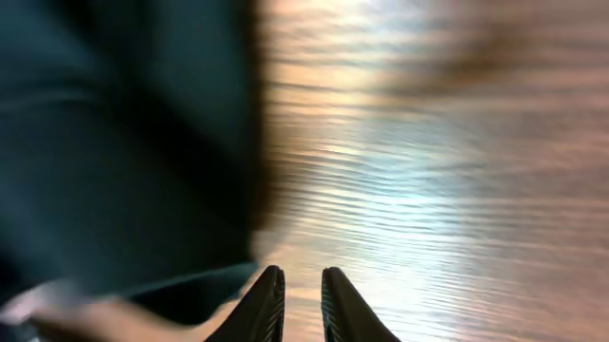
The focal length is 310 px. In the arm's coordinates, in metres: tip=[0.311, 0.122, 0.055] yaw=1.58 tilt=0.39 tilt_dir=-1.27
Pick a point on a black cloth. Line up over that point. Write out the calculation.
Black cloth: at (129, 139)
Where the gripper would land: (350, 182)
Offset right in the image ≈ -0.105 m
Offset up in the image ≈ 0.014 m
Image right, in the arm's axes = (cos(yaw), sin(yaw)) = (cos(1.58), sin(1.58)) = (-0.009, 1.000)
Image up, in the arm's axes = (-sin(yaw), cos(yaw)) = (-1.000, -0.009)
Move = offset right · image right + offset up · image up = -0.105 · (-0.009, 1.000) + 0.014 · (-1.000, -0.009) = (-0.013, -0.105) m
Goal = tip + move = (0.311, 0.122) + (-0.013, -0.105) = (0.298, 0.017) m
Length of the move = √((-0.013)² + (-0.105)²) = 0.106 m
Already lined up (within 0.02 m)? 0.106 ≥ 0.02, so no
